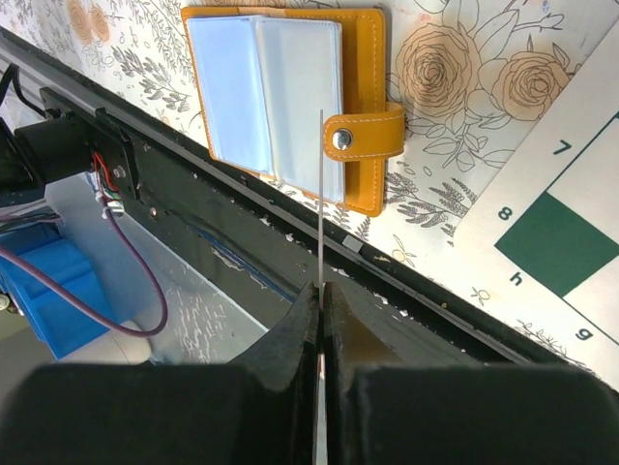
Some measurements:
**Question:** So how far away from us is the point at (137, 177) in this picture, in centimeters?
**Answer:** That's 44.7 cm.

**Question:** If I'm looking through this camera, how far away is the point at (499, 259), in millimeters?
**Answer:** 197 mm.

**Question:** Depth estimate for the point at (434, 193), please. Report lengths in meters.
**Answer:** Roughly 0.208 m.

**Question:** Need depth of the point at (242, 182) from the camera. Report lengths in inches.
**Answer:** I'd say 12.9 in.

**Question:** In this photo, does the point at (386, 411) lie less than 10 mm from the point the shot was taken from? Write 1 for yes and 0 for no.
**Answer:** 0

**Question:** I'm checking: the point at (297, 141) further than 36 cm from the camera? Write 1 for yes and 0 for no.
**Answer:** 0

